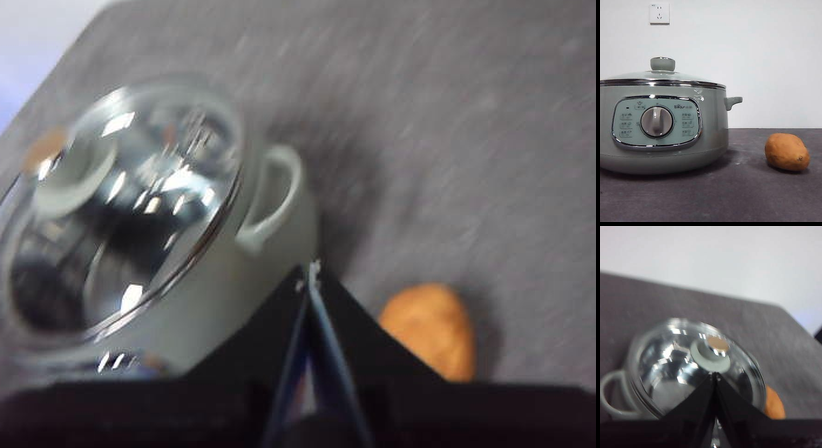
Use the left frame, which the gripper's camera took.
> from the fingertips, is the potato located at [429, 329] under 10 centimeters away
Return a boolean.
false
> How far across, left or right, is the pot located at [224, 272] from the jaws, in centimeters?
The left/right displacement of the pot located at [224, 272] relative to the tool tip is 5 centimeters left.
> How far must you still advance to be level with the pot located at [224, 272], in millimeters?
Ignoring sideways offset, the pot located at [224, 272] is ahead of the fingertips along the gripper's axis by 172 millimeters.
